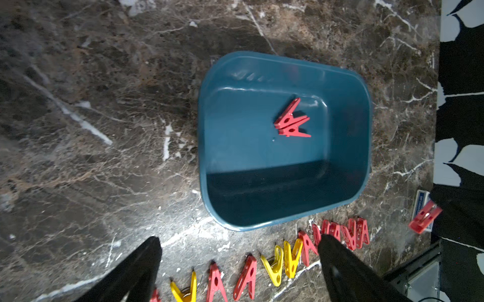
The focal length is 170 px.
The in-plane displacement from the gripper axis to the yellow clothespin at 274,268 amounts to 5.7 cm right and 18.5 cm down.
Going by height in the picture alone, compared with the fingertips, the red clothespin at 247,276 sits lower.
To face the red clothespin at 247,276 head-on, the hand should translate 1.4 cm right and 17.0 cm down.
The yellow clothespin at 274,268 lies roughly 21.4 cm from the fingertips.
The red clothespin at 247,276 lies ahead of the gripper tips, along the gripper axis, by 7.2 cm.
